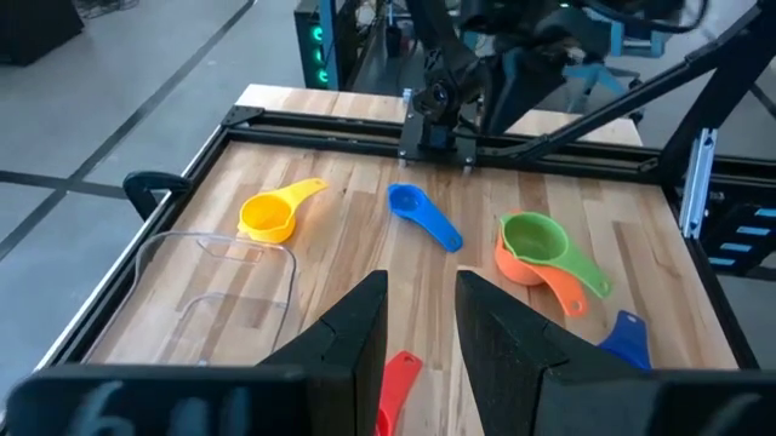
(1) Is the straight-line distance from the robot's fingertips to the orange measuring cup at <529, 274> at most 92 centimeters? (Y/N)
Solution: Y.
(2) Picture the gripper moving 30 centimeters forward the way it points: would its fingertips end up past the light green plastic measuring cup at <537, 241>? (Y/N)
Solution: N.
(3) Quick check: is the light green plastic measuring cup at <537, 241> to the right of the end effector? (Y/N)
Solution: Y.
